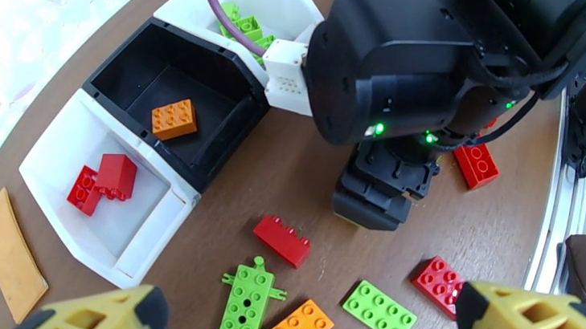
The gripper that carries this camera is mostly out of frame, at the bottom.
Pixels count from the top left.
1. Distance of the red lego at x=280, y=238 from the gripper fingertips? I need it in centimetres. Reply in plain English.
Close to 19.3 cm.
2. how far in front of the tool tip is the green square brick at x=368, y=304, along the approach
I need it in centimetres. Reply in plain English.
I'd say 11.9 cm.
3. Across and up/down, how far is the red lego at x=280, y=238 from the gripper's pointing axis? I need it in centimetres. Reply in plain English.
Aligning the claw with the red lego at x=280, y=238 in gripper coordinates takes 2.1 cm to the left and 11.2 cm down.
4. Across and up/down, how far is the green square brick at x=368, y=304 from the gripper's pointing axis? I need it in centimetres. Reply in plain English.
Aligning the claw with the green square brick at x=368, y=304 in the end effector's frame takes 5.6 cm to the right and 16.1 cm down.
